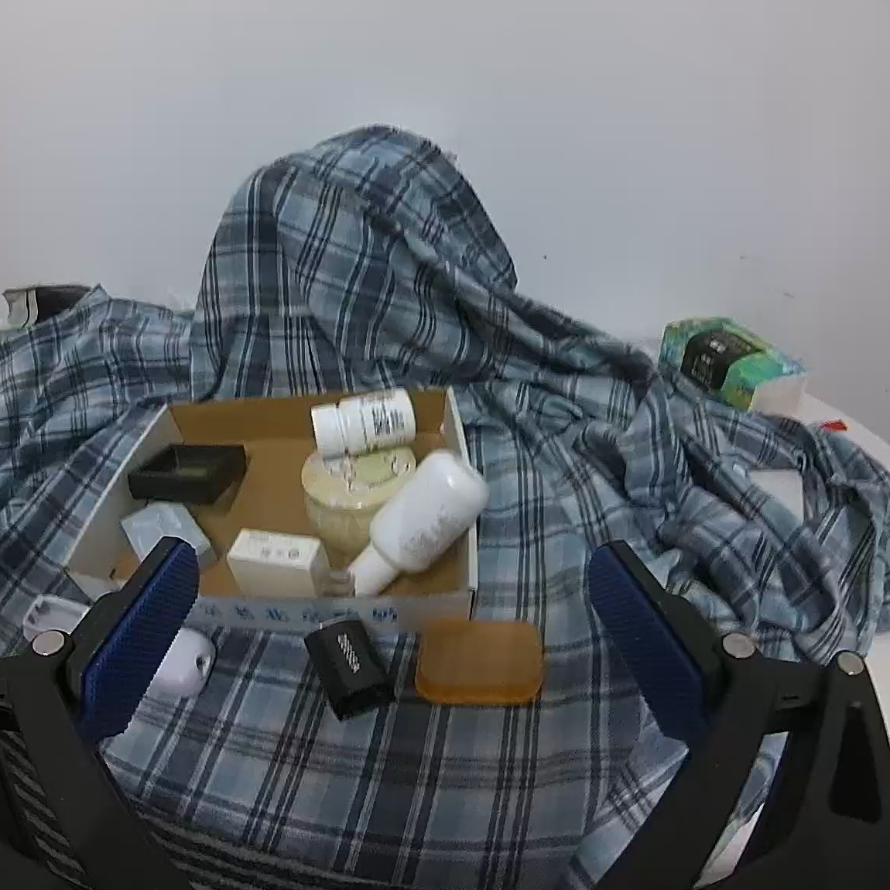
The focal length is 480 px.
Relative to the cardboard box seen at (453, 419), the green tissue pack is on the right in the image.
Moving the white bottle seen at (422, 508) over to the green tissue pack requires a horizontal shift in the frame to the right.
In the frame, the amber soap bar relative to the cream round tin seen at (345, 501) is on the right.
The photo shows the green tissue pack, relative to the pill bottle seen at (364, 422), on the right.
